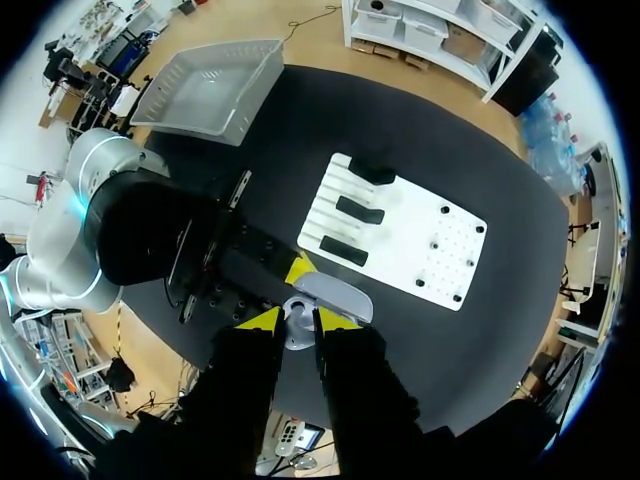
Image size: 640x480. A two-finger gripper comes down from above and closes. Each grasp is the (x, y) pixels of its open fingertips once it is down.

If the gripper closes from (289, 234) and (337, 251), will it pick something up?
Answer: No

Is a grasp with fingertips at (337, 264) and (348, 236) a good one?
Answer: Yes

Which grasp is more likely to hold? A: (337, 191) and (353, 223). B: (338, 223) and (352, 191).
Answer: B

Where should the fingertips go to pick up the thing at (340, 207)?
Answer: [[349, 230], [369, 195]]

